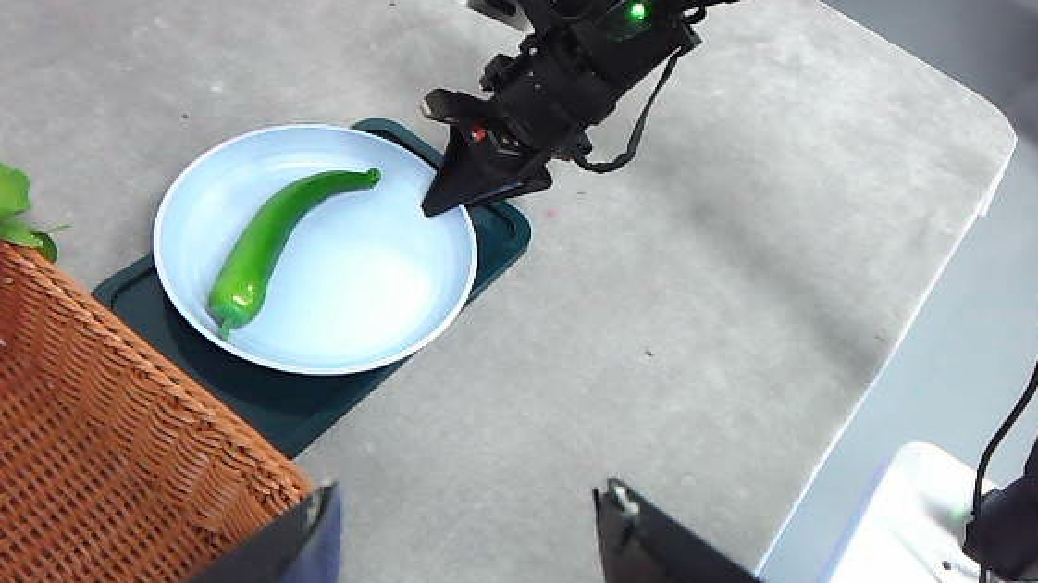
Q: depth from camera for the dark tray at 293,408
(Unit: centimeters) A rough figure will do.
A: 49 centimeters
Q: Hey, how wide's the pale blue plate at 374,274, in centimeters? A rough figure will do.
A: 20 centimeters
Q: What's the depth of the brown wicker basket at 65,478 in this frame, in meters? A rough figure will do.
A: 0.43 meters
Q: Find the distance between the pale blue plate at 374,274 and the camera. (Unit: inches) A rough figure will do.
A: 22 inches
